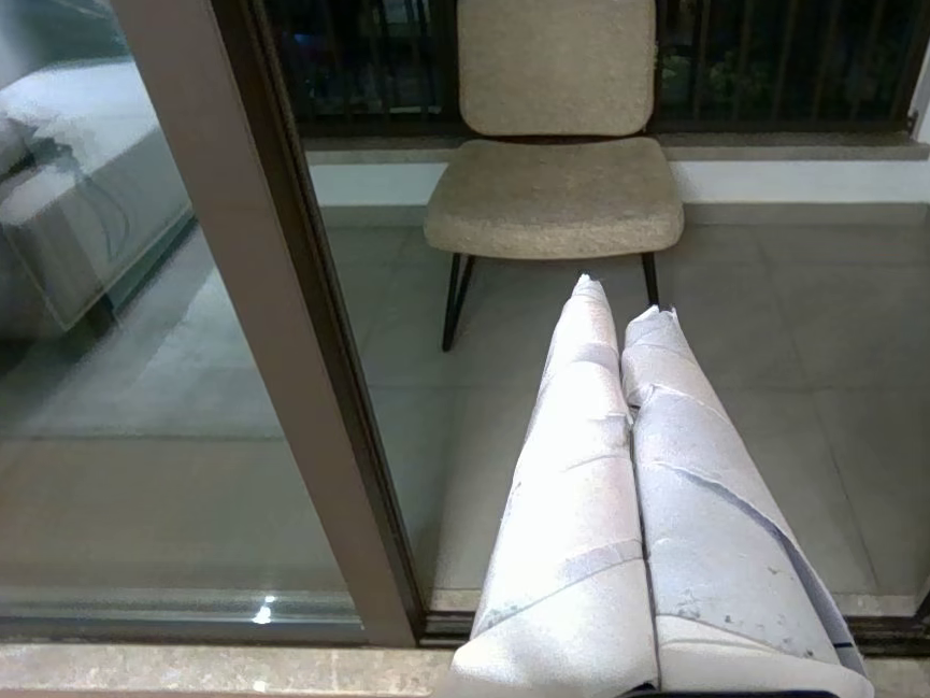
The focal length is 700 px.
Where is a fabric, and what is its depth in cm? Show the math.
Position in the image: (554, 48)
Edges: (458, 65), (653, 65)
Span in pixels = 653 - 458 = 195 px
Physical span ≈ 51.2 cm
Distance from the camera = focal length × physical span / span in pixels = 700 × 51.2 / 195 = 183.8 cm
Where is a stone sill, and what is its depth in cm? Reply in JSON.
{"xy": [688, 145], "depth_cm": 210.6}
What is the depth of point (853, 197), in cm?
219.3
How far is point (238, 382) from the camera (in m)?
0.773
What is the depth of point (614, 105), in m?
1.876
